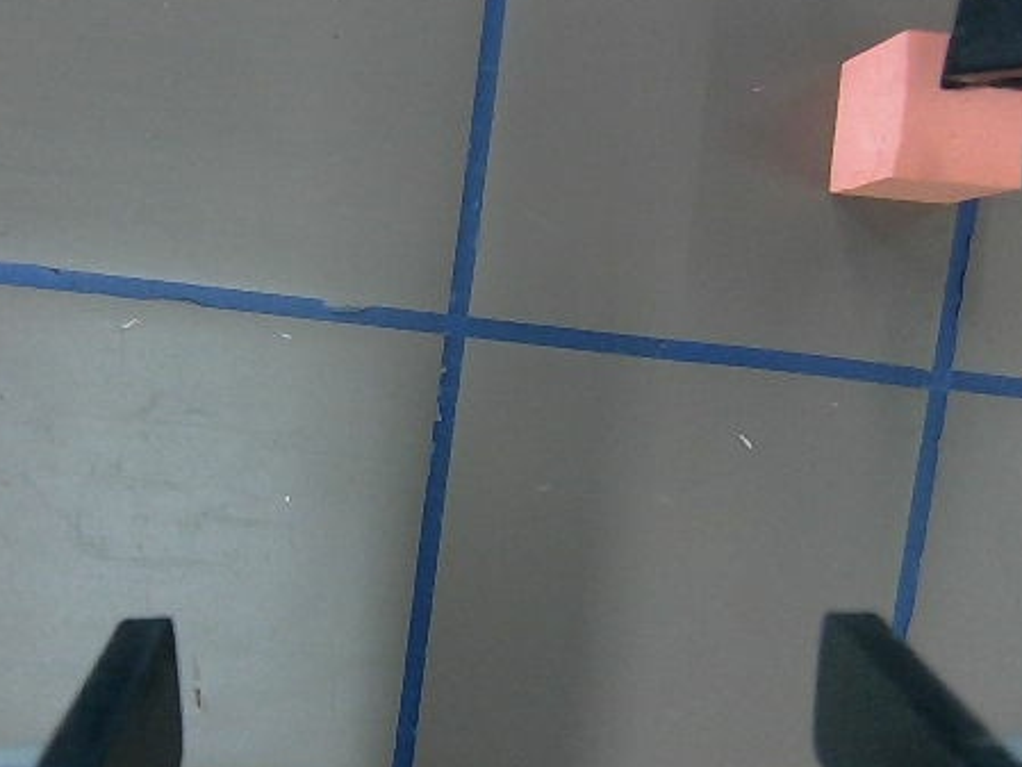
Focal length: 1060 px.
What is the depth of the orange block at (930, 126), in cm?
46.5
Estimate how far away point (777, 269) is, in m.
0.512
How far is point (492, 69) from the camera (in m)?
0.498
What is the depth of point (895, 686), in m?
0.121
